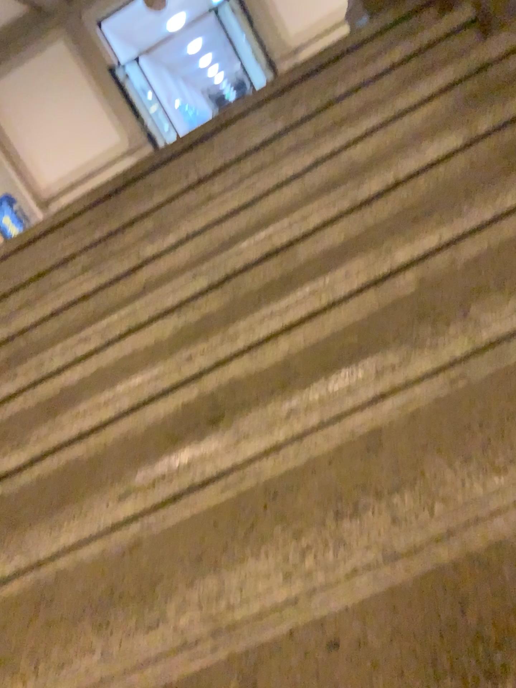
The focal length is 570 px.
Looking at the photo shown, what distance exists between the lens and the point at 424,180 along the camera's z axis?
5.90 feet

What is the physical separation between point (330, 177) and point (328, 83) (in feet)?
2.31

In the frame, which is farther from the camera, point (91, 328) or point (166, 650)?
point (91, 328)

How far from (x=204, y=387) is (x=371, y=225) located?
71cm

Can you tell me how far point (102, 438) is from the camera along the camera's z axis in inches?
71.8

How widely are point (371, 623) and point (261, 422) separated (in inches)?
20.6

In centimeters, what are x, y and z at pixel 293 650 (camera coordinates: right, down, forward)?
(7, 61, 112)

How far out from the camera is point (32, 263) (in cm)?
267

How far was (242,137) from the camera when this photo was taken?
8.28 ft

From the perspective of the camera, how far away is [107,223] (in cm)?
265

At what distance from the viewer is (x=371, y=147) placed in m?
2.05

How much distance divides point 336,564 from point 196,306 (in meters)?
1.07

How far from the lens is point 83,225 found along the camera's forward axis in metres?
2.72

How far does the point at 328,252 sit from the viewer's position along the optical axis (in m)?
1.78

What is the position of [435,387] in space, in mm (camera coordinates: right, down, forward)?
(434, 122, 1391)

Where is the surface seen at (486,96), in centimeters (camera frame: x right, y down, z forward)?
(76, -79, 189)

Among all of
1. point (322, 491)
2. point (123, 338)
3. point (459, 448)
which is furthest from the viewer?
point (123, 338)

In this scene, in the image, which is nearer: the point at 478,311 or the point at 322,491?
the point at 322,491

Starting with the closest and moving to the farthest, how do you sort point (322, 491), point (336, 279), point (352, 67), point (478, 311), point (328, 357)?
point (322, 491), point (478, 311), point (328, 357), point (336, 279), point (352, 67)

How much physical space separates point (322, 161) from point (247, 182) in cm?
32

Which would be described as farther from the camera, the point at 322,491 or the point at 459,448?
the point at 322,491

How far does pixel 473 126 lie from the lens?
1798 millimetres

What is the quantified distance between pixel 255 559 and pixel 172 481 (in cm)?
39
